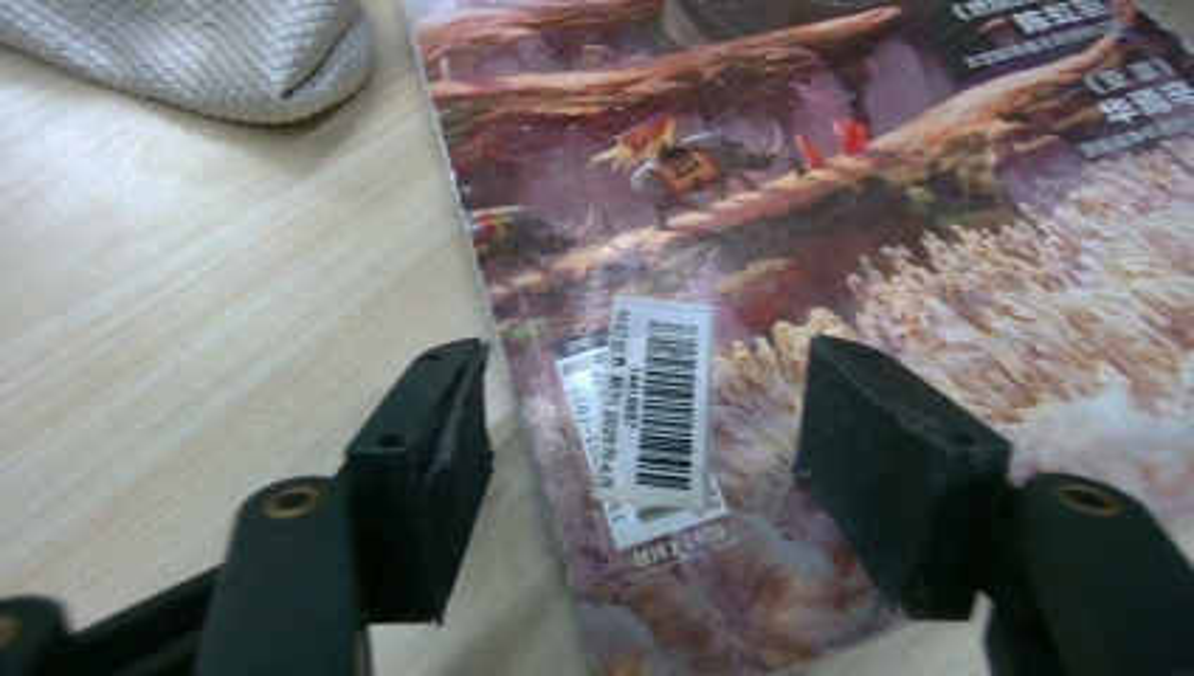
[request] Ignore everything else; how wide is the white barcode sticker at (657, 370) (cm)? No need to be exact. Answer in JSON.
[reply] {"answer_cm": 2}
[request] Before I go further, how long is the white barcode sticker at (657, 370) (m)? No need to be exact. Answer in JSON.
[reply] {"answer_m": 0.04}
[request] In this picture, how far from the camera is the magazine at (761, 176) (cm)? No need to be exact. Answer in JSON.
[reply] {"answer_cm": 14}
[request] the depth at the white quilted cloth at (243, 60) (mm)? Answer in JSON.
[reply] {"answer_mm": 142}
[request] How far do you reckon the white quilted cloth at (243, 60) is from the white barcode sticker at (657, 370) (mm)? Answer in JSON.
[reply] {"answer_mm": 121}
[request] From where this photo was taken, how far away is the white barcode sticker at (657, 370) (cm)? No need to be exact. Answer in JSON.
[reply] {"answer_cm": 11}
